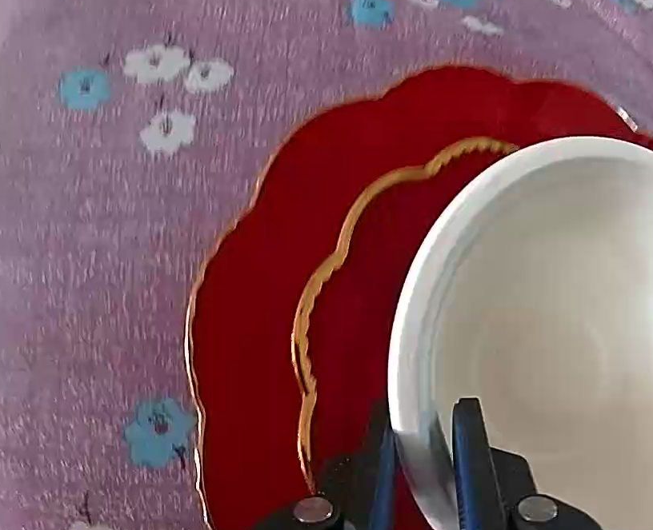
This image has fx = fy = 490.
(1) Which is at a greater distance from the camera, point [492, 41] or point [396, 116]? Use a full sentence.
Solution: In terms of distance to the camera, between point [492, 41] and point [396, 116] the larger belongs to point [492, 41].
(2) Between point [462, 421] and point [361, 498], how far is it? Use a full sentence.
Solution: Measured point to point, point [361, 498] and point [462, 421] are 3.3 cm apart.
(3) What depth would a depth sensor at the camera report for point [462, 421]? Use a full sentence.
Solution: Point [462, 421] appears at a camera distance of 10.3 cm.
(4) From where the camera stands, is point [288, 221] or point [36, 241] closer? Use a full sentence.
Solution: Depth-wise, of point [288, 221] and point [36, 241], the nearer is point [288, 221].
(5) What's the distance from my viewpoint to point [53, 70]? Use a full sentence.
Solution: Looking through the camera, point [53, 70] is about 17.2 cm away.
(6) What depth does the camera see point [361, 498] at? Use a full sentence.
Solution: The range from the camera to point [361, 498] is 8.2 cm.
(7) Could you work out the distance between point [288, 221] and point [492, 41]? Use a full sentence.
Solution: distance from point [288, 221] to point [492, 41] is roughly 16.1 cm
